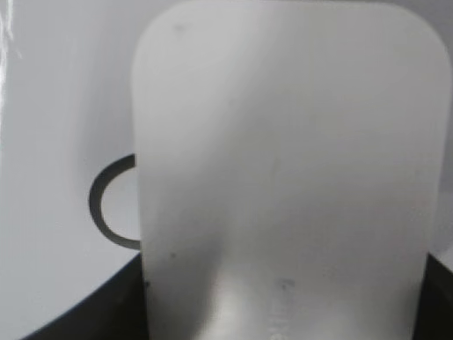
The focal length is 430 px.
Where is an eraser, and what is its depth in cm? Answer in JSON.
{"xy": [288, 184], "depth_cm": 8.4}
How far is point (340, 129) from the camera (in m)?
0.081
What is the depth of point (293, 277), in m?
0.090
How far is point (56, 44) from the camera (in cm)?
11.9
